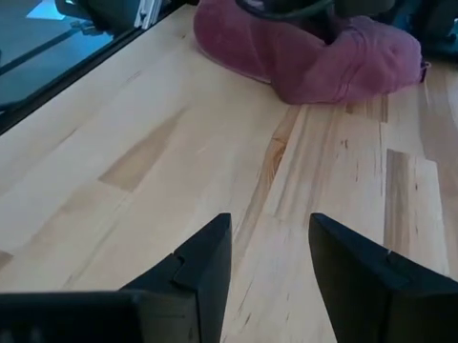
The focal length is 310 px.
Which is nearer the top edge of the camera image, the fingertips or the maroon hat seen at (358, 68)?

the maroon hat seen at (358, 68)

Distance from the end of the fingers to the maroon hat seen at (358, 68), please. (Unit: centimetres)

24.4

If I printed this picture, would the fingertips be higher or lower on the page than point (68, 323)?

higher

